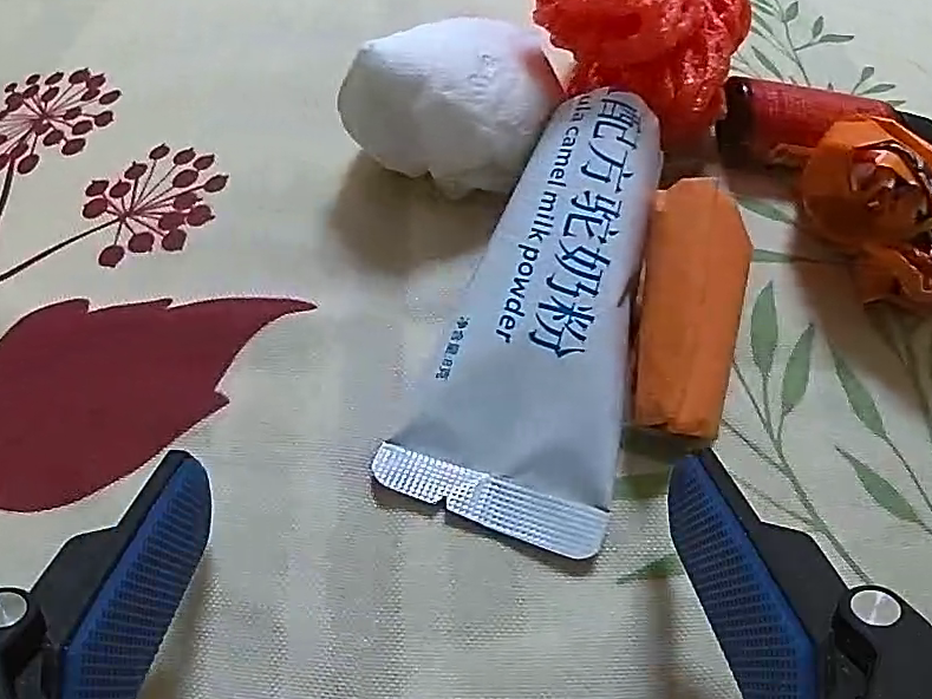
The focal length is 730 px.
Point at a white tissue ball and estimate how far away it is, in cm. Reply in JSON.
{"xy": [440, 96], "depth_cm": 14.9}
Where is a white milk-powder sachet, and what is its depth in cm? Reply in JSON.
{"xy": [541, 317], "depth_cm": 13.4}
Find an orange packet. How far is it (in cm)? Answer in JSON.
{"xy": [689, 322], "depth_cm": 13.2}
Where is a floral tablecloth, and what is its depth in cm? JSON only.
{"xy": [157, 102], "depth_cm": 20.6}
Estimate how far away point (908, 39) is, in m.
0.25
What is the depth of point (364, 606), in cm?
11.5
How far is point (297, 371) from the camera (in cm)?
14.6
